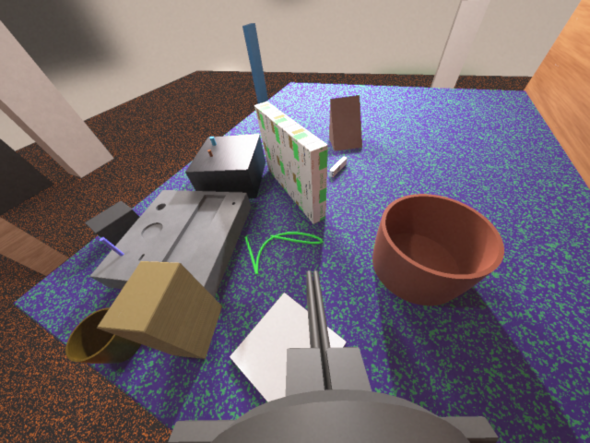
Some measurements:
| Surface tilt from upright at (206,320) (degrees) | 0 deg |
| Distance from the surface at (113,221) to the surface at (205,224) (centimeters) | 13.7 cm |
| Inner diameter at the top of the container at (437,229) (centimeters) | 9.8 cm |
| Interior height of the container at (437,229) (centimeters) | 6.5 cm |
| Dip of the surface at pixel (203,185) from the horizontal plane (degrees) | 90 deg |
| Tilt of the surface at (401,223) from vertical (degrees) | 3 deg |
